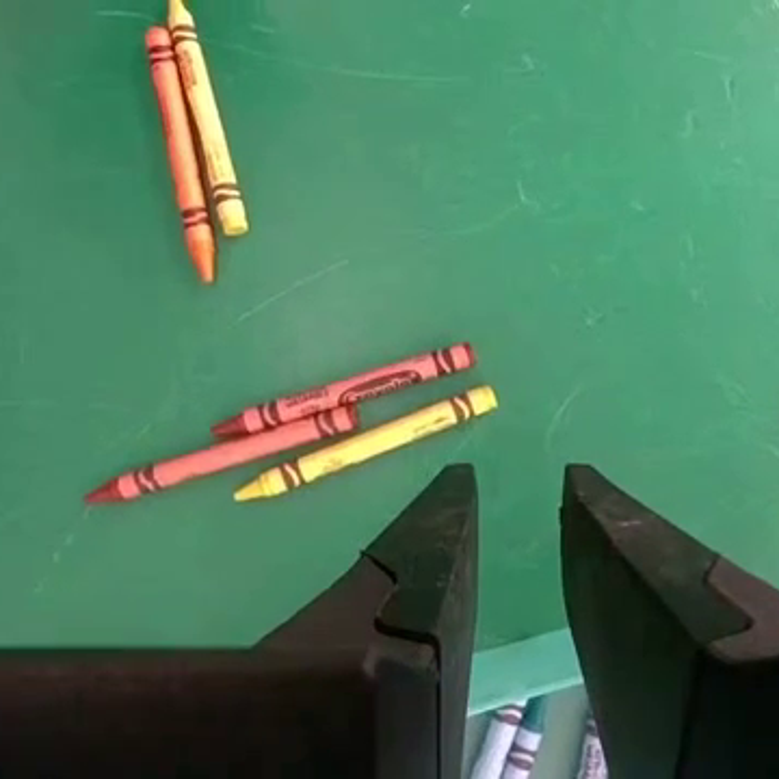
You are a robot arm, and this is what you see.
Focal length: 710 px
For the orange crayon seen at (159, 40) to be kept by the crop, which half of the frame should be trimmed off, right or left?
Right
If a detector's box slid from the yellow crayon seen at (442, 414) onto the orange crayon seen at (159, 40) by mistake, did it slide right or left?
Left
